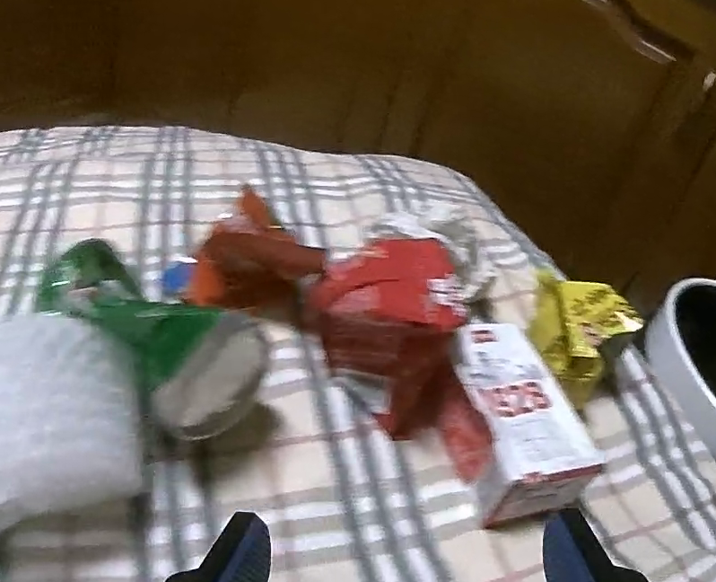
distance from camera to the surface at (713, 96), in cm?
54.1 cm, roughly.
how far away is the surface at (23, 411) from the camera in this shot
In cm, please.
Maybe 13.3 cm.
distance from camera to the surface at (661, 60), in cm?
Around 56.8 cm.
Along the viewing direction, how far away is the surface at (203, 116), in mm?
Depth: 1175 mm.
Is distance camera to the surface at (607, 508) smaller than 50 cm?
Yes.
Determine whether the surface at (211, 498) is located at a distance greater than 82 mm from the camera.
Yes.
